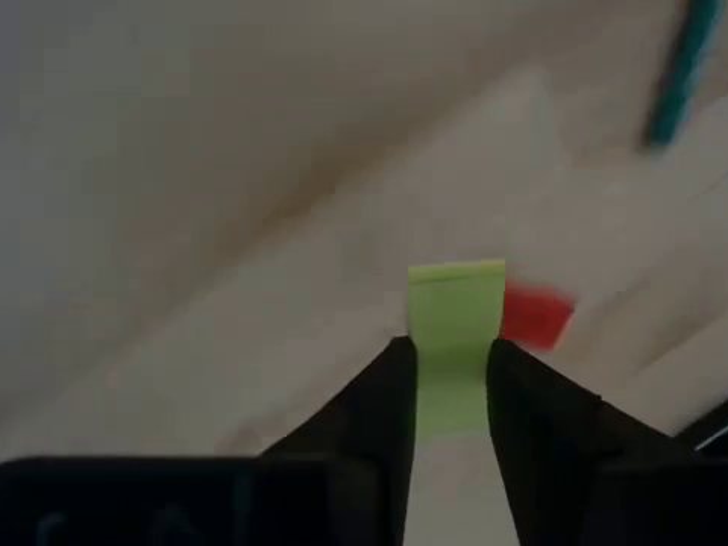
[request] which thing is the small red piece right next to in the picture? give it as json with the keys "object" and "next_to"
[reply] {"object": "small red piece", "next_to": "yellow-green block held in the gripper"}
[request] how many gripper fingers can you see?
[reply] there are two gripper fingers.
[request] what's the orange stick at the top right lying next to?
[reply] the stick at the top right is teal, not orange, and nothing is right beside it.
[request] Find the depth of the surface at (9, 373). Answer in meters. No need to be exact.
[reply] around 0.14 m
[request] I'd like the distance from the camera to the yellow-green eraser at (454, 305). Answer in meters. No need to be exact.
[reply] around 0.10 m
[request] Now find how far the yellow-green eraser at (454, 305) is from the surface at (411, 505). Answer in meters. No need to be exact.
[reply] around 0.14 m
